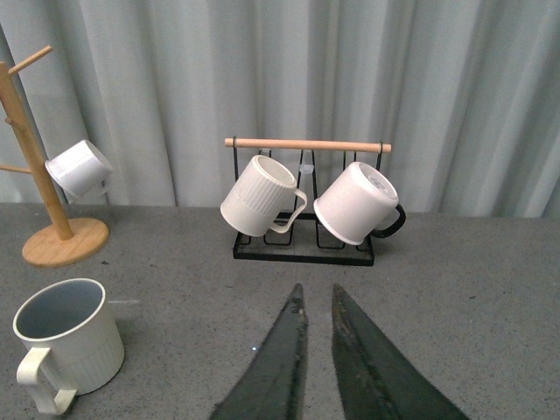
<question>At which pixel can you see a smooth white mug, and how far away, in centimetres?</question>
<answer>358,204, 46.3 centimetres</answer>
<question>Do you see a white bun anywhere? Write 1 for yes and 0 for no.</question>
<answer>0</answer>
